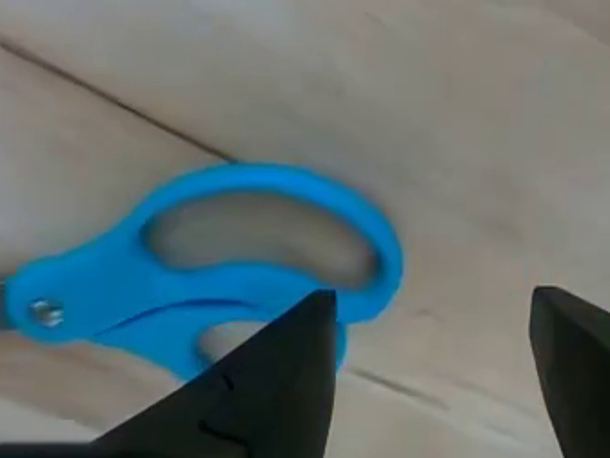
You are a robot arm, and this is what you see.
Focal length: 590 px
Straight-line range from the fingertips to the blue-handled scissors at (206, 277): 5 cm.
